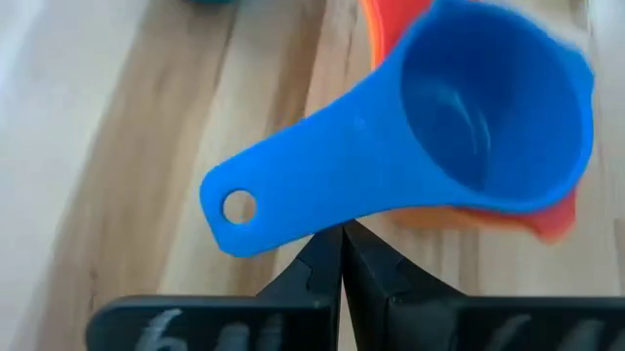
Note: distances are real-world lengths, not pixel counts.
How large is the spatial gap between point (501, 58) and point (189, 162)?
136mm

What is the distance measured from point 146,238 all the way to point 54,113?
69 mm

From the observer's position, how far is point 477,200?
89 mm

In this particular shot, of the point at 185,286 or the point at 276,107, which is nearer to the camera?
the point at 185,286

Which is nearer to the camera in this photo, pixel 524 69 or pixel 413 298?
pixel 413 298

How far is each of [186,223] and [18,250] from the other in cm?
6.2

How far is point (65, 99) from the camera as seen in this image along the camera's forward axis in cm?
13.8

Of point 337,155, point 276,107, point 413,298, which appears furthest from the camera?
point 276,107

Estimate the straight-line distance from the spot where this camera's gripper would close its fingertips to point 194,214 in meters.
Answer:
0.07

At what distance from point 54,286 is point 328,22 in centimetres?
17.5

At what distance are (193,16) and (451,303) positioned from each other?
0.569 feet

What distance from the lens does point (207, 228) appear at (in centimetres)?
13.5

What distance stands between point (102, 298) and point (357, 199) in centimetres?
11.0

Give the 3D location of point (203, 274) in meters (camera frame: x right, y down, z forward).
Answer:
(-0.046, 0.040, 0.131)

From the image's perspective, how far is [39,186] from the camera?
0.418ft

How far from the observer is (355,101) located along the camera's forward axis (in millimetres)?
87

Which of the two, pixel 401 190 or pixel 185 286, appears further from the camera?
pixel 185 286

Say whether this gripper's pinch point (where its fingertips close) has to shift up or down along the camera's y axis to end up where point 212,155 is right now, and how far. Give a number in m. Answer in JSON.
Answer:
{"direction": "up", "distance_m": 0.029}

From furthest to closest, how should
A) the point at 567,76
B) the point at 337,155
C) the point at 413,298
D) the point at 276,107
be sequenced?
the point at 276,107, the point at 567,76, the point at 337,155, the point at 413,298

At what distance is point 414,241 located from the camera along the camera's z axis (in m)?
0.15

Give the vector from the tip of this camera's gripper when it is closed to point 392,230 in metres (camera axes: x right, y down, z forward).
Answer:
(0.027, 0.006, 0.041)

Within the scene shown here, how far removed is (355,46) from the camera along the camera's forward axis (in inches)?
6.81

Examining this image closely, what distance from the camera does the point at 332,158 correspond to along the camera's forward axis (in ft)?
0.27

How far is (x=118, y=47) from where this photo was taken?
148mm

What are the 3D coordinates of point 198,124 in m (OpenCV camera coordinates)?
(-0.053, -0.025, 0.146)

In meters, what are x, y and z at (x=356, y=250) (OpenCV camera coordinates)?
(0.011, 0.018, 0.080)

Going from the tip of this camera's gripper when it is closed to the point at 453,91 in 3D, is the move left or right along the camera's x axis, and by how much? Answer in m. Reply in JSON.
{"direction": "right", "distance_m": 0.049}
